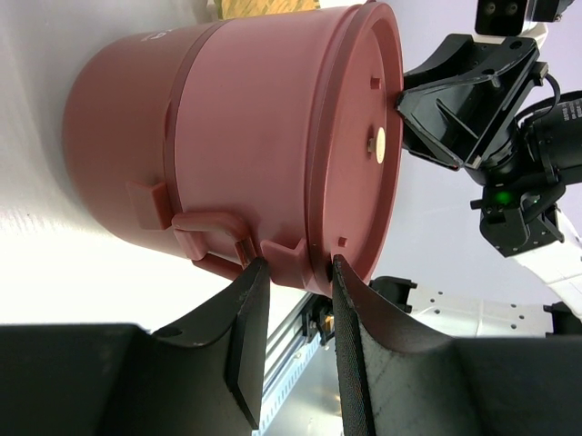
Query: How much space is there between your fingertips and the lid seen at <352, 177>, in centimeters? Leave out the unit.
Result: 6.3
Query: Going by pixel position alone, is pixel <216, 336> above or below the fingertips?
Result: below
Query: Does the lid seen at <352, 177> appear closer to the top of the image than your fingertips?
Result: yes
